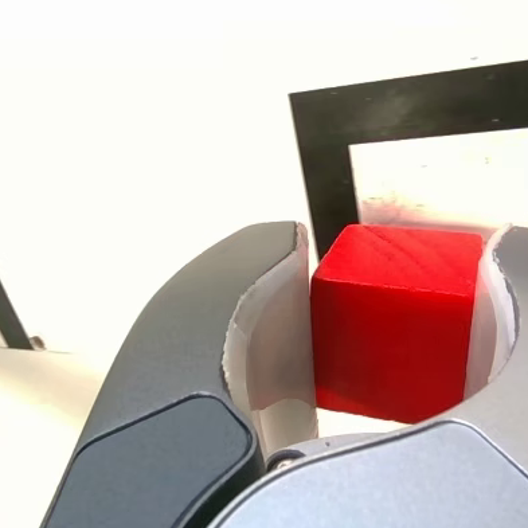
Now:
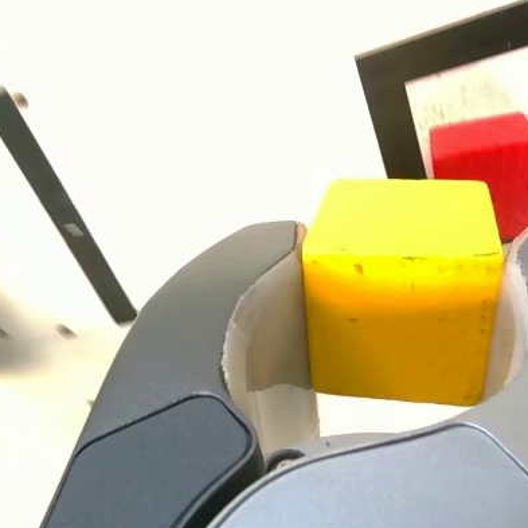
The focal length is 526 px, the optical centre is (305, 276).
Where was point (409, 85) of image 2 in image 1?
[354, 150]
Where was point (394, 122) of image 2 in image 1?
[332, 192]
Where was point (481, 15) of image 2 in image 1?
[463, 73]
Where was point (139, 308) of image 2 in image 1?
[32, 336]
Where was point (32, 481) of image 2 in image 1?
out of view
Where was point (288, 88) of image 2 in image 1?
[205, 120]
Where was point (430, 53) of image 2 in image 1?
[388, 111]
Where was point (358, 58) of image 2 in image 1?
[294, 99]
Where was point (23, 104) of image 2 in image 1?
out of view
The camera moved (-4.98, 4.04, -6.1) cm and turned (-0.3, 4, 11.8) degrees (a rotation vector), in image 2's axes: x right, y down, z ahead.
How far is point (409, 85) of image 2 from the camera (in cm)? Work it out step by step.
Match in image 1: (354, 150)
Lens distortion: small
Without the rotation = (354, 150) rotated by (0.3, -4, -11.8) degrees = (290, 144)
Shift in x = 290 - 409 = -119 px
Pixels from centre = 290 - 305 = -15 px
Depth = (focal length * move right - pixels from centre * move ahead) / shift = (526 * (-4.98) - (-15) * (-6.1)) / (-119) = (-2619.48 - 91.5) / (-119) = -2710.98 / (-119) = 22.8 cm
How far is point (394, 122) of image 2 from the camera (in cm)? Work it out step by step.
Match in image 1: (332, 192)
Lens distortion: small
Without the rotation = (332, 192) rotated by (0.3, -4, -11.8) degrees = (277, 189)
Shift in x = 277 - 394 = -117 px
Pixels from centre = 277 - 305 = -28 px
Depth = (focal length * move right - pixels from centre * move ahead) / shift = (526 * (-4.98) - (-28) * (-6.1)) / (-117) = (-2619.48 - 170.8) / (-117) = -2790.28 / (-117) = 23.8 cm
